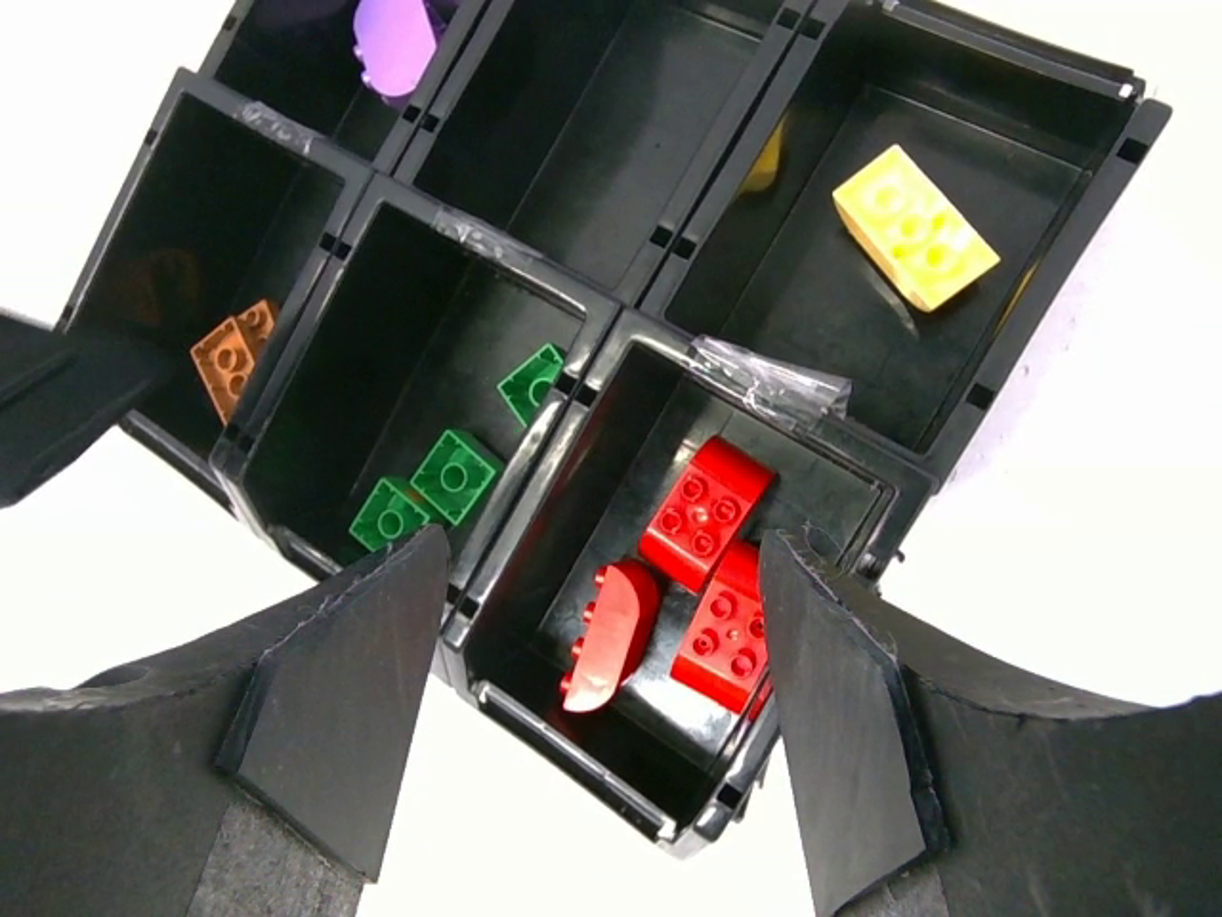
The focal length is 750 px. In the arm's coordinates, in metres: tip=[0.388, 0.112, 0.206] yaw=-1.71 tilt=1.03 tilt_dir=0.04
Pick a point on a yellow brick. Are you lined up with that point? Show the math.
Yellow brick: at (913, 226)
Where the gripper would land if lowered straight down: (731, 551)
Error right in the image ≈ 0.075 m
Error up in the image ≈ 0.129 m
Image right, in the arm's axes = (cos(yaw), sin(yaw)) = (cos(-1.71), sin(-1.71)) = (-0.139, -0.990)
Image up, in the arm's axes = (-sin(yaw), cos(yaw)) = (0.990, -0.139)
Move = error right × image right + error up × image up = 0.075 × (-0.139, -0.990) + 0.129 × (0.990, -0.139) = (0.117, -0.092) m
Target = tip + move = (0.388, 0.112) + (0.117, -0.092) = (0.505, 0.020) m
Distance to move = √(0.117² + (-0.092)²) = 0.149 m
Lined up (within 0.02 m)? 0.149 ≥ 0.02, so no
